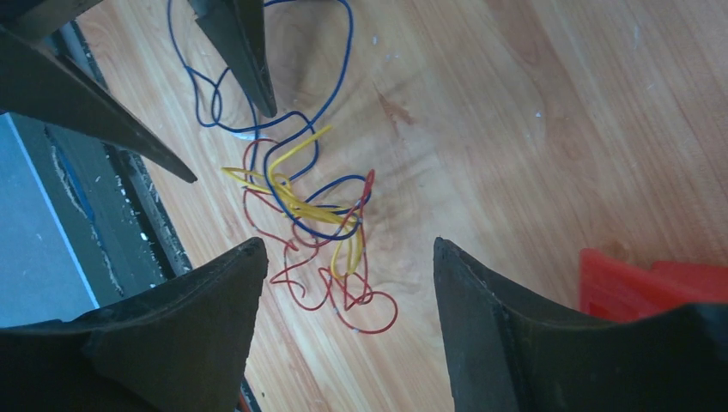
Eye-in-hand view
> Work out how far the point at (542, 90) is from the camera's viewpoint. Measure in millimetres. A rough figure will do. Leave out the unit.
148
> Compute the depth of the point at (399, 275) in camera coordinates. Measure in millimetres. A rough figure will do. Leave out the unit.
197
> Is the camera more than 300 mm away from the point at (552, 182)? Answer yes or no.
no
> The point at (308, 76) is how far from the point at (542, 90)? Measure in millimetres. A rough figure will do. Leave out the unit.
116
